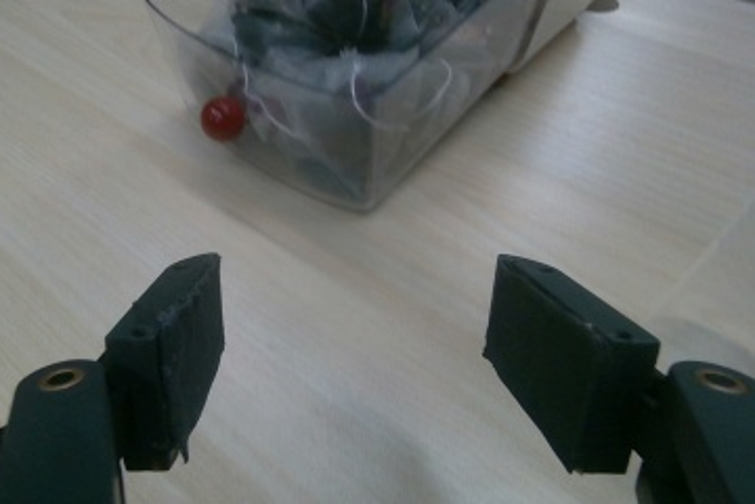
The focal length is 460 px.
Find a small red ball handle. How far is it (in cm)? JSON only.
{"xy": [223, 118], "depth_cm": 17.4}
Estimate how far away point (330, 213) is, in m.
0.19
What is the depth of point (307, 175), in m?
0.19
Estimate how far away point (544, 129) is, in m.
0.24
